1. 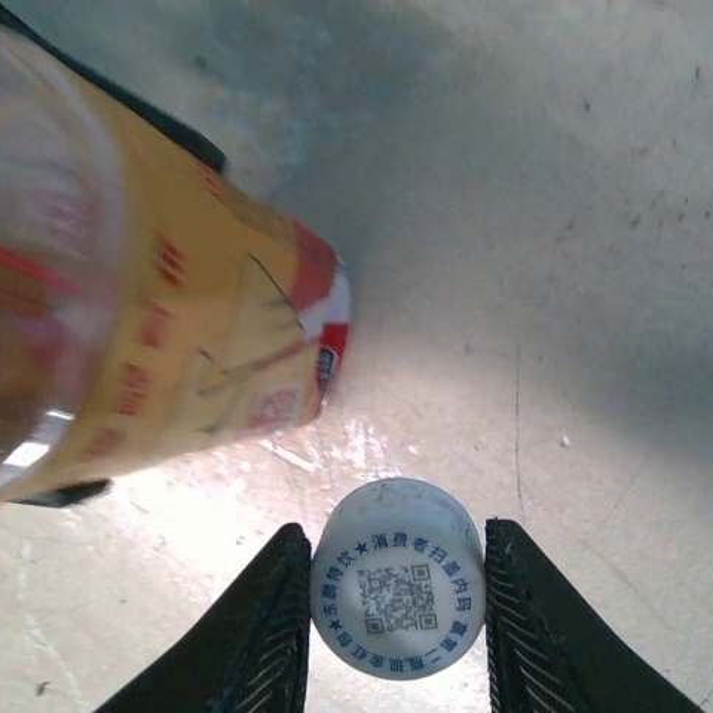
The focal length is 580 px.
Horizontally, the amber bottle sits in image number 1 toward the left.
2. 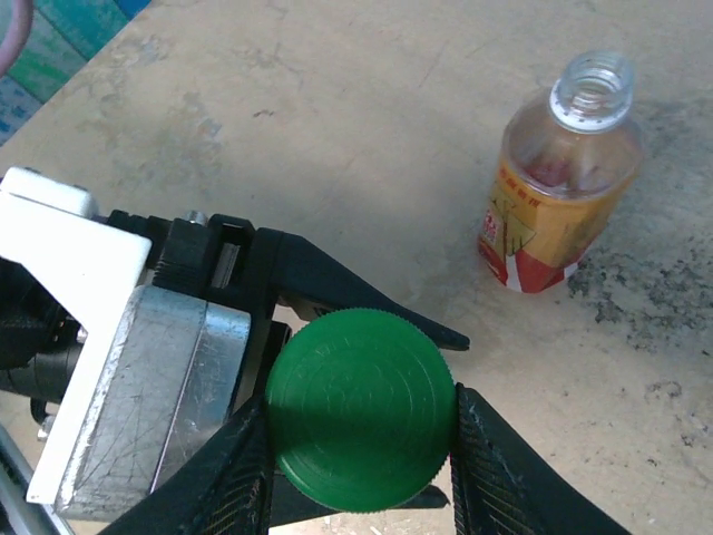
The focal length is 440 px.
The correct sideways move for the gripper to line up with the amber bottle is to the right.
